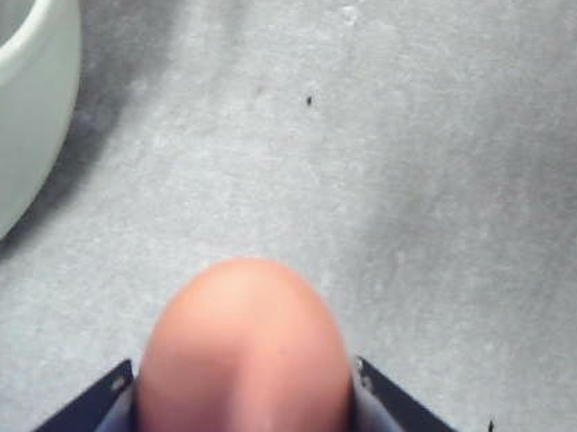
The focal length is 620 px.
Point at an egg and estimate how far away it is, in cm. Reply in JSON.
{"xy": [242, 388], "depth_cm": 10.8}
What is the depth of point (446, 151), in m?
0.285
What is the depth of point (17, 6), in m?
0.208
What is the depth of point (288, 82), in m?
0.300
